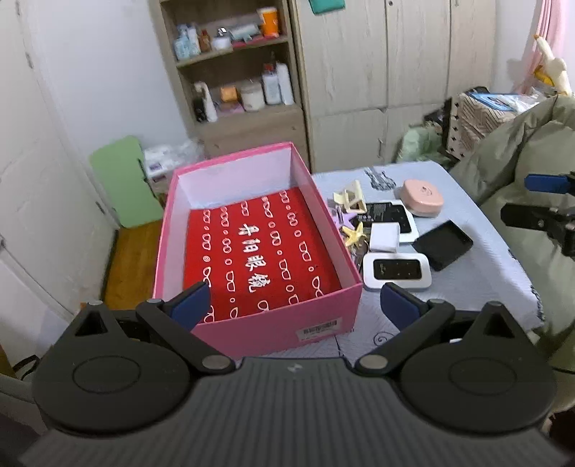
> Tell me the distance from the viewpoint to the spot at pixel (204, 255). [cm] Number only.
36.4
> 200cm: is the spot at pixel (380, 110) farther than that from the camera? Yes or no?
No
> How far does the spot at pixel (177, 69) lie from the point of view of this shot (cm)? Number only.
89.6
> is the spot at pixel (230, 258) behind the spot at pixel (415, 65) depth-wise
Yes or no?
No
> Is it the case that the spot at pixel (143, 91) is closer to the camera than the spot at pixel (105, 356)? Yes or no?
No
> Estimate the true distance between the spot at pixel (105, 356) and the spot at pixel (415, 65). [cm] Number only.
137.2
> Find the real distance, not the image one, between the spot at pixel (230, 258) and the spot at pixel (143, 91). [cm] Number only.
131.8
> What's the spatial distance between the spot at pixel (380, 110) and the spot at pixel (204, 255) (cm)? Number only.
110.7
